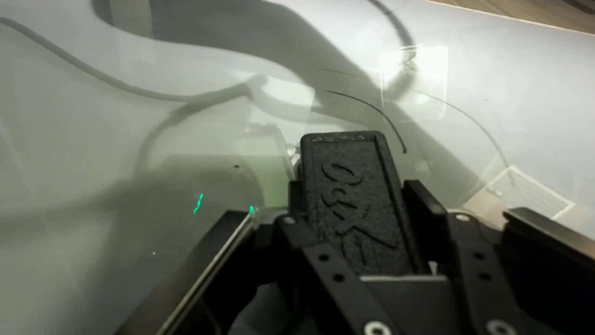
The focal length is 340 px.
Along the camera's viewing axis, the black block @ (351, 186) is 16.5 centimetres out.
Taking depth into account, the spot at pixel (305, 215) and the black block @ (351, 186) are 4.2 centimetres apart.
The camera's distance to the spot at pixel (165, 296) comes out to 8.5 centimetres.
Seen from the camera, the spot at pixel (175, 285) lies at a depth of 8.9 centimetres.
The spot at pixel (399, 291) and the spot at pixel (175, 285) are 5.9 centimetres apart.
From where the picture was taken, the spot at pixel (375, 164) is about 17.6 centimetres away.
